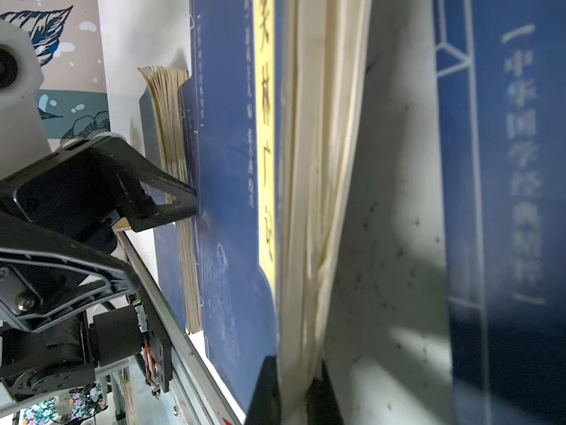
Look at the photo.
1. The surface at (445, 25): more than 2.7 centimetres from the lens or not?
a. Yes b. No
a.
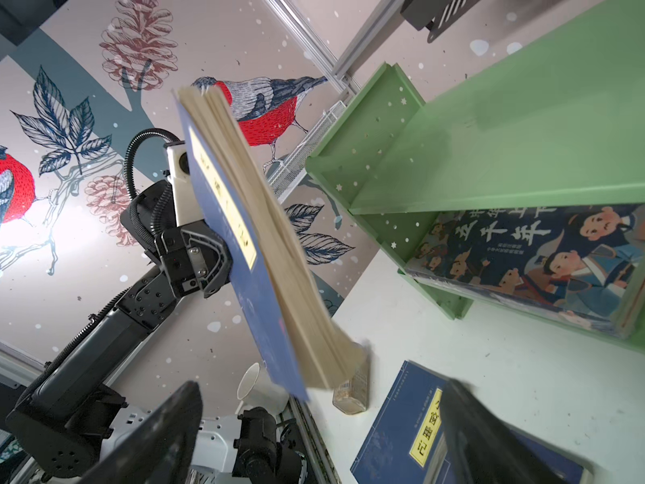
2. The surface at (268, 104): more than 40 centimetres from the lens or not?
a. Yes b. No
a.
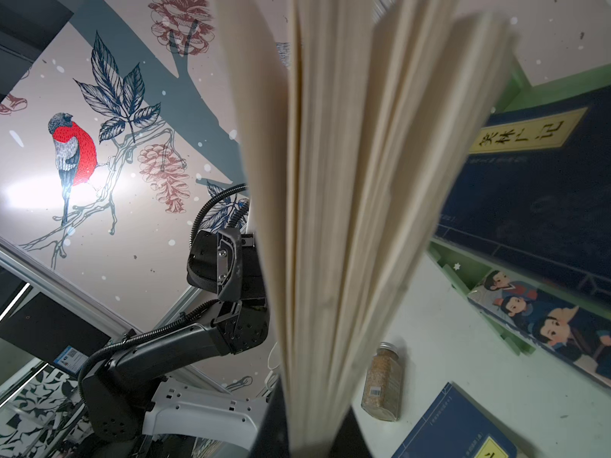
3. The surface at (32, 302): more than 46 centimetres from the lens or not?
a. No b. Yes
b.
